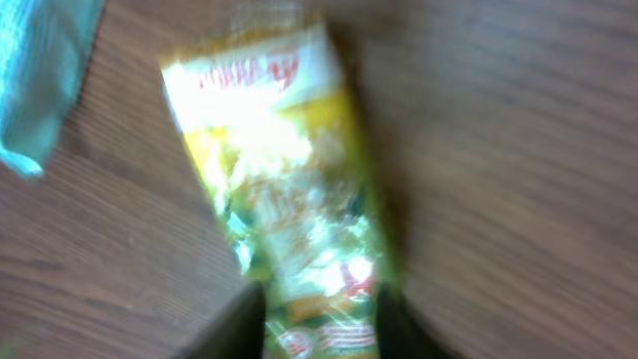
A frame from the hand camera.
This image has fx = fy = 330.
| nearest pick (the surface at x=316, y=280, the surface at x=485, y=267) | the surface at x=316, y=280 |
| d(the surface at x=560, y=180, the surface at x=96, y=257) | 9.8 in |
| depth to the surface at x=560, y=180 | 5.3 in |
| measured distance the surface at x=380, y=92 to the surface at x=316, y=280 | 3.1 in |
| distant one of the surface at x=96, y=257, the surface at x=380, y=92 | the surface at x=96, y=257 |
